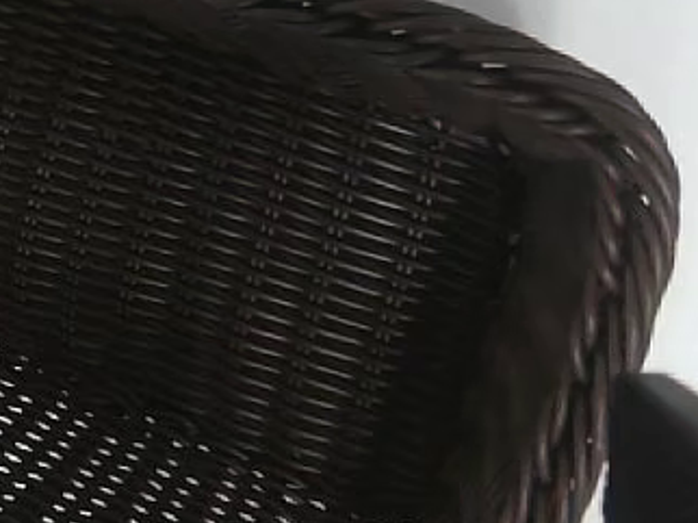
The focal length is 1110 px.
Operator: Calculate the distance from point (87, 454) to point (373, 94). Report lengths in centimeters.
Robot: Best guess: 13.9 centimeters.
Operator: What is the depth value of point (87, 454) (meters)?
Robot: The camera is 0.339 meters from point (87, 454).
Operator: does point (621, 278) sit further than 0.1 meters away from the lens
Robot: yes
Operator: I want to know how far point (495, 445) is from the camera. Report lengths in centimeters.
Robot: Close to 27.0 centimeters.
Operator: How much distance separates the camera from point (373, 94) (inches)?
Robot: Estimated at 12.4 inches.
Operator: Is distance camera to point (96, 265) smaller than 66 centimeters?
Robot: yes
